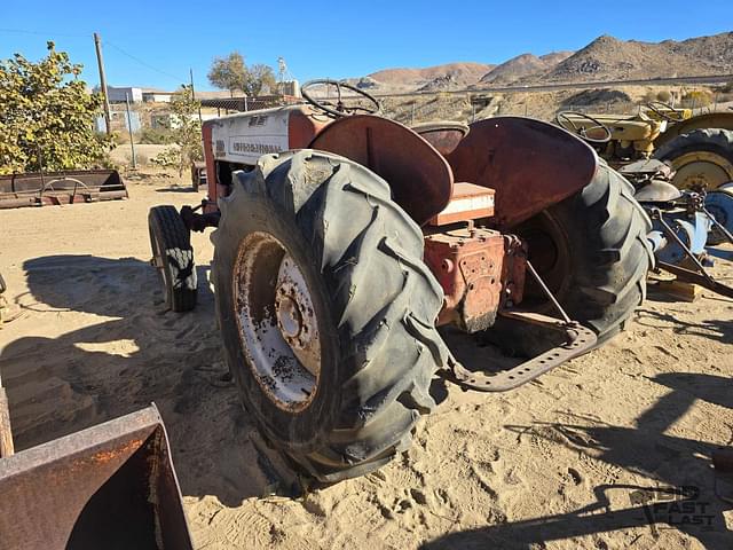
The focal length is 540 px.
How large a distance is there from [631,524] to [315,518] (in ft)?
4.33

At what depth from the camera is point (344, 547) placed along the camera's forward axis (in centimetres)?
216

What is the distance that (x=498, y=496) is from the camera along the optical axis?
94.7 inches

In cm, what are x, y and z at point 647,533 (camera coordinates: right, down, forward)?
(114, 105, 219)

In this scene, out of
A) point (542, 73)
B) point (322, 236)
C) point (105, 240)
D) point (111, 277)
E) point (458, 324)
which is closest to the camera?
point (322, 236)

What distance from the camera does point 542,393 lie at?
327 centimetres

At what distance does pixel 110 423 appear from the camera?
1721mm

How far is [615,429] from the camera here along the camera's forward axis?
290 centimetres

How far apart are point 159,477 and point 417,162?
165 centimetres

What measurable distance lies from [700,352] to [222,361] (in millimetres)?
3378

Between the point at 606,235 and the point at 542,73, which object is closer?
the point at 606,235

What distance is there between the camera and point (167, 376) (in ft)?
11.7

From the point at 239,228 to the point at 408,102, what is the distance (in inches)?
1791

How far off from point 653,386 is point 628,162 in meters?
5.62

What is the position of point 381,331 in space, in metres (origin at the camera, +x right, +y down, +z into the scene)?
(0.05, 0.19, 1.85)

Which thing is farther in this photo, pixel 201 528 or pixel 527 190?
pixel 527 190

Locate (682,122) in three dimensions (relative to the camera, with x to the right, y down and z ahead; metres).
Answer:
(5.12, -2.48, 8.77)

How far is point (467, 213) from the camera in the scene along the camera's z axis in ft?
9.07

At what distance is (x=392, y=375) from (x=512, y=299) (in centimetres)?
129

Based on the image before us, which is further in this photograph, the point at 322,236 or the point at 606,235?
the point at 606,235

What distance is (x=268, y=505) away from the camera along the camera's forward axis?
2.39m

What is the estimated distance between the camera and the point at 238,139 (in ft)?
15.6

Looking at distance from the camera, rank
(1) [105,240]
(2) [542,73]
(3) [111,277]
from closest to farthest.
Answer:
1. (3) [111,277]
2. (1) [105,240]
3. (2) [542,73]
